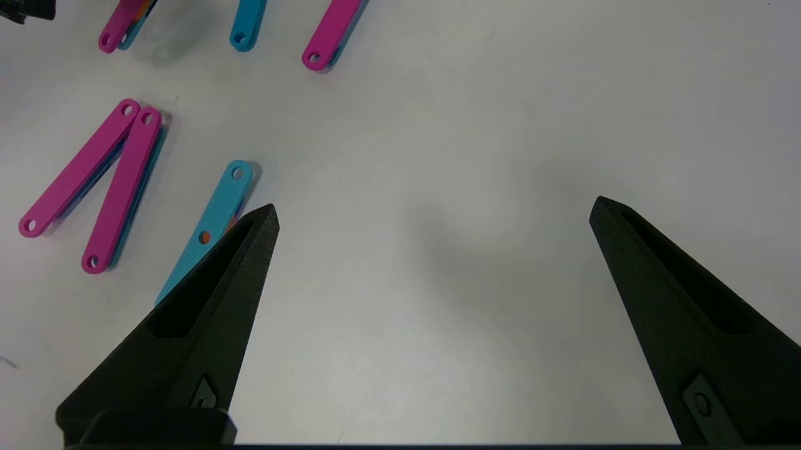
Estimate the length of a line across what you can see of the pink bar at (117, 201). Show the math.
Physical size ≈ 12.9 cm
Edges: (91, 273), (153, 108)
Size in pixels = √((153 - 91)² + (273 - 108)²) = 176 px
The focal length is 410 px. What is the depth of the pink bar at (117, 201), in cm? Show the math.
Distance = focal length × physical size / size in pixels = 410 × 12.9 / 176 = 30.1 cm
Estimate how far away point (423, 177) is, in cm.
27.9
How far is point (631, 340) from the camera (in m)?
0.243
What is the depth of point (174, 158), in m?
0.308
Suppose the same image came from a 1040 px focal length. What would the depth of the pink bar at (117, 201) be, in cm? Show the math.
Distance = focal length × physical size / size in pixels = 1040 × 12.9 / 176 = 76.2 cm
